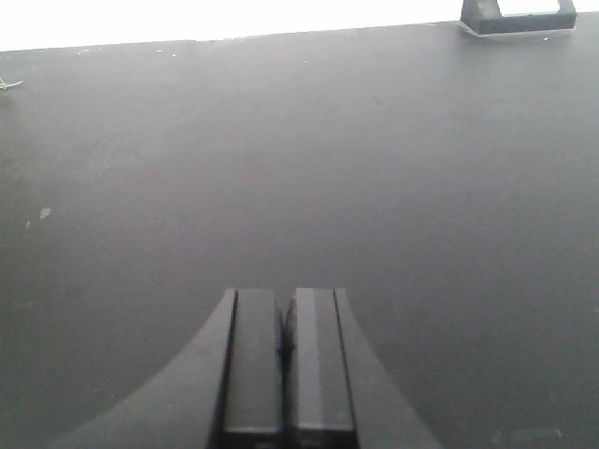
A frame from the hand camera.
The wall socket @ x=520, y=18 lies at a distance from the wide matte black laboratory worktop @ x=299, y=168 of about 51 cm.
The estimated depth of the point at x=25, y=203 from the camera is 41 cm.
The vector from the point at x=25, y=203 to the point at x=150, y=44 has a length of 52 cm.
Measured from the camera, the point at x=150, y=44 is 84 cm away.
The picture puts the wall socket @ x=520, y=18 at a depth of 71 cm.
